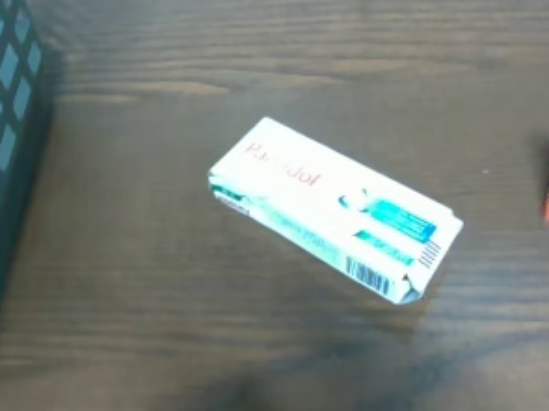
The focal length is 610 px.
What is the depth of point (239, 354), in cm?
30.0
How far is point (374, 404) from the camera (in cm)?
28.3
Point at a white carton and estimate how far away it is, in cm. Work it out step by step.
Pixel: (374, 229)
Endpoints: (307, 247), (356, 164)
Size in pixels = √((356 − 307)² + (247 − 164)²) = 96 px
Actual size ≈ 5.1 cm
Depth = focal length × actual size / size in pixels = 610 × 5.1 / 96 = 32.4 cm
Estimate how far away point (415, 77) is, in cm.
38.9
